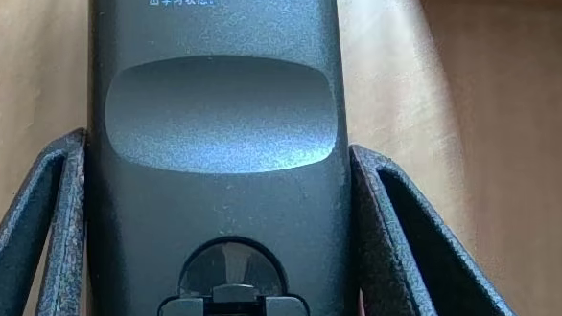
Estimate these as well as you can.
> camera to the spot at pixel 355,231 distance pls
9.3 centimeters
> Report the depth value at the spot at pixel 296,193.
8.9 centimeters
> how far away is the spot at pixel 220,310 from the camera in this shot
8.4 centimeters
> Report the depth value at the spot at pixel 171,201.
8.5 centimeters
